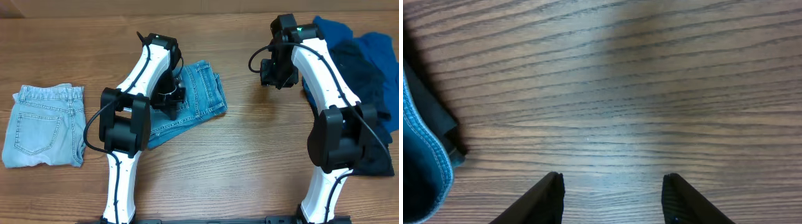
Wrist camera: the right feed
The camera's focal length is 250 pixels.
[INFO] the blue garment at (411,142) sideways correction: Left: 15 centimetres.
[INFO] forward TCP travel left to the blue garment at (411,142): 8 centimetres.
